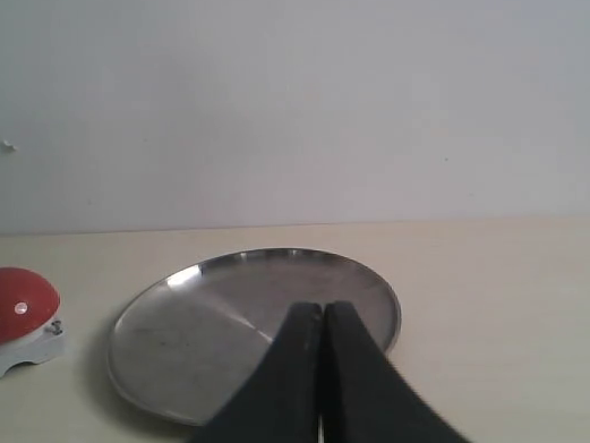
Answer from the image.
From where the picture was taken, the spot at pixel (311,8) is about 583 mm away.
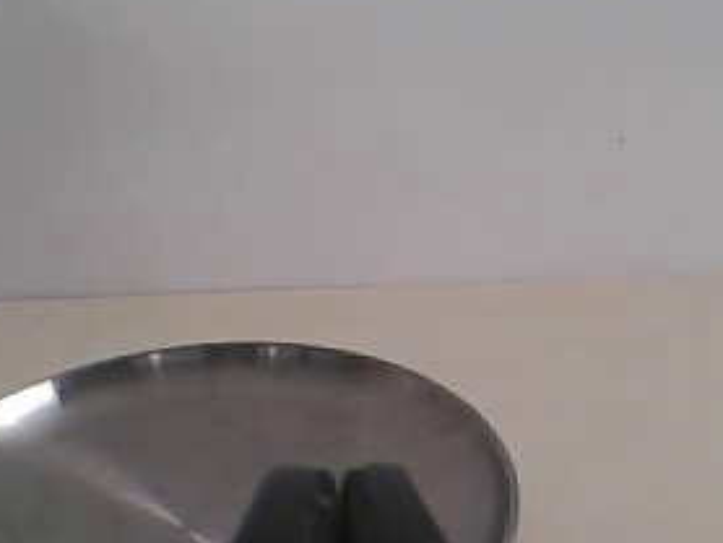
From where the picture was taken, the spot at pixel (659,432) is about 551 mm away.
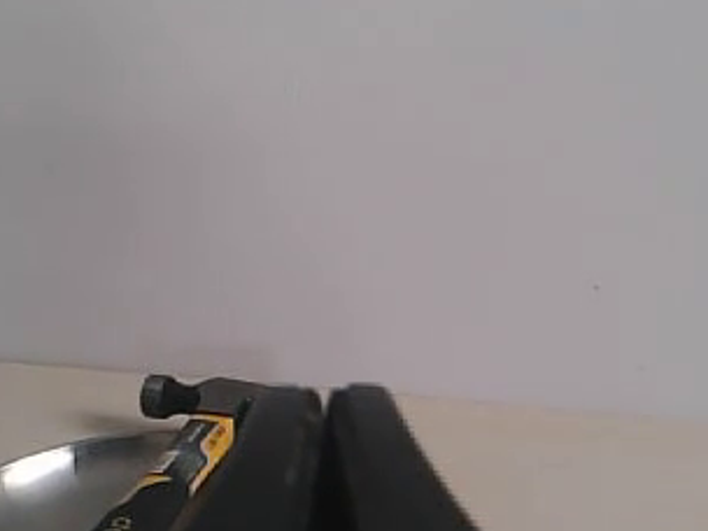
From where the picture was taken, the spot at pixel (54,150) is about 662 mm away.
